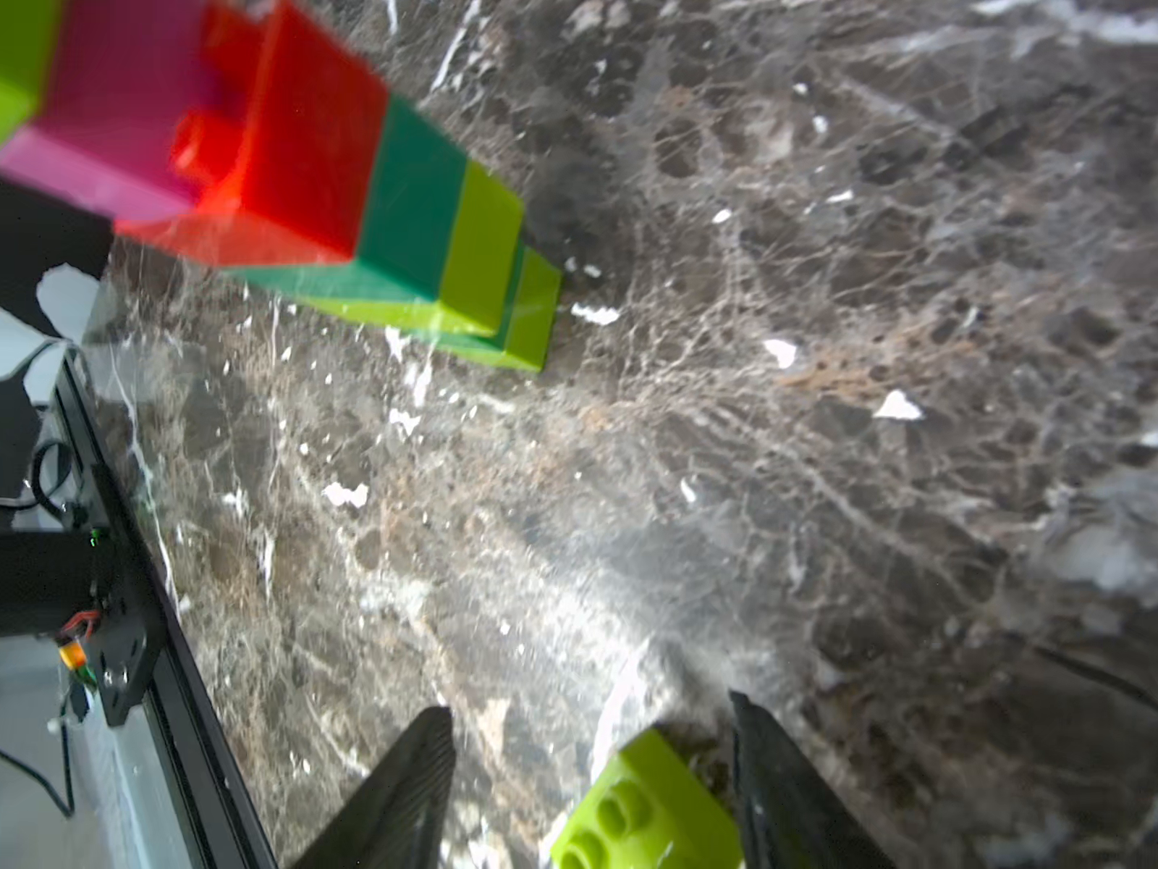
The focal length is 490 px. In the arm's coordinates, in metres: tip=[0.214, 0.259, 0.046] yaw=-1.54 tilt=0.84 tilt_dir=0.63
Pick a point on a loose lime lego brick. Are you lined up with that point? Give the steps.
Loose lime lego brick: at (647, 816)
Spot straight below the gripper: (666, 683)
Gap right in the picture ≈ 0.002 m
Gap up in the picture ≈ -0.021 m
Picture right, in the arm's axes = (cos(yaw), sin(yaw)) = (cos(-1.54), sin(-1.54)) = (0.031, -1.000)
Picture up, in the arm's axes = (-sin(yaw), cos(yaw)) = (1.000, 0.031)
Move = gap right × picture right + gap up × picture up = 0.002 × (0.031, -1.000) + (-0.021) × (1.000, 0.031) = (-0.021, -0.003) m
New position = tip + move = (0.214, 0.259) + (-0.021, -0.003) = (0.193, 0.256) m
Length of the move = √((-0.021)² + (-0.003)²) = 0.021 m
Lined up (within 0.02 m)? 0.021 ≥ 0.02, so no
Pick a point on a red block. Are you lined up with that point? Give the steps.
Red block: at (319, 174)
Spot straight below the gripper: (666, 683)
Gap right in the picture ≈ -0.022 m
Gap up in the picture ≈ 0.088 m
Picture right, in the arm's axes = (cos(yaw), sin(yaw)) = (cos(-1.54), sin(-1.54)) = (0.031, -1.000)
Picture up, in the arm's axes = (-sin(yaw), cos(yaw)) = (1.000, 0.031)
Move = gap right × picture right + gap up × picture up = -0.022 × (0.031, -1.000) + 0.088 × (1.000, 0.031) = (0.087, 0.025) m
New position = tip + move = (0.214, 0.259) + (0.087, 0.025) = (0.301, 0.284) m
Length of the move = √(0.087² + 0.025²) = 0.091 m
Lined up (within 0.02 m)? 0.091 ≥ 0.02, so no
